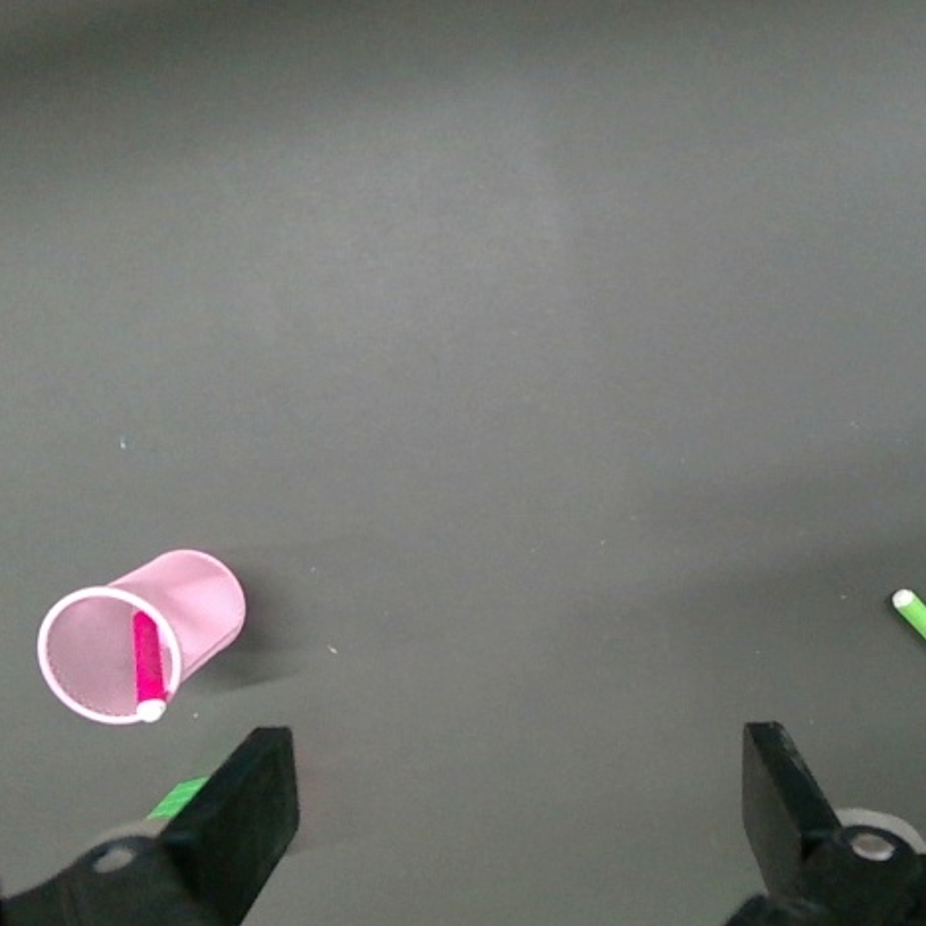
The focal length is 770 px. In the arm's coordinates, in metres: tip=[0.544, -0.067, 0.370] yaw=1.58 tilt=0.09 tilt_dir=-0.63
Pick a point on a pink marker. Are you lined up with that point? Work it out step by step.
Pink marker: at (153, 701)
Spot straight below the gripper: (584, 486)
Error right in the picture ~ -0.266 m
Error up in the picture ~ -0.117 m
Picture right, in the arm's axes = (cos(yaw), sin(yaw)) = (cos(1.58), sin(1.58)) = (-0.009, 1.000)
Picture up, in the arm's axes = (-sin(yaw), cos(yaw)) = (-1.000, -0.009)
Move = error right * picture right + error up * picture up = -0.266 * (-0.009, 1.000) + (-0.117) * (-1.000, -0.009) = (0.119, -0.265) m
Target = tip + move = (0.544, -0.067) + (0.119, -0.265) = (0.663, -0.332) m
Length of the move = sqrt(0.119**2 + (-0.265)**2) = 0.290 m
Lined up (within 0.02 m)? 0.290 >= 0.02, so no
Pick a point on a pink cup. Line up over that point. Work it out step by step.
Pink cup: at (188, 592)
Spot straight below the gripper: (584, 486)
Error right in the picture ~ -0.262 m
Error up in the picture ~ -0.060 m
Picture right, in the arm's axes = (cos(yaw), sin(yaw)) = (cos(1.58), sin(1.58)) = (-0.009, 1.000)
Picture up, in the arm's axes = (-sin(yaw), cos(yaw)) = (-1.000, -0.009)
Move = error right * picture right + error up * picture up = -0.262 * (-0.009, 1.000) + (-0.060) * (-1.000, -0.009) = (0.062, -0.261) m
Target = tip + move = (0.544, -0.067) + (0.062, -0.261) = (0.606, -0.328) m
Length of the move = sqrt(0.062**2 + (-0.261)**2) = 0.268 m
Lined up before moving (within 0.02 m)? 0.268 >= 0.02, so no
